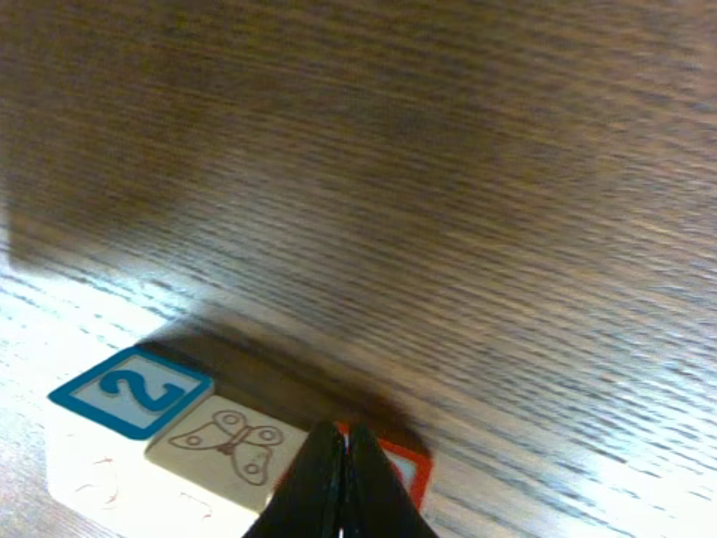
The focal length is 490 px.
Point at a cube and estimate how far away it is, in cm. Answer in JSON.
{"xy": [221, 456], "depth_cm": 11.0}
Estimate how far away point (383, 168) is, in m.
0.10
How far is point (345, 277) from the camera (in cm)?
11.2
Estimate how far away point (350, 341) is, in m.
0.12
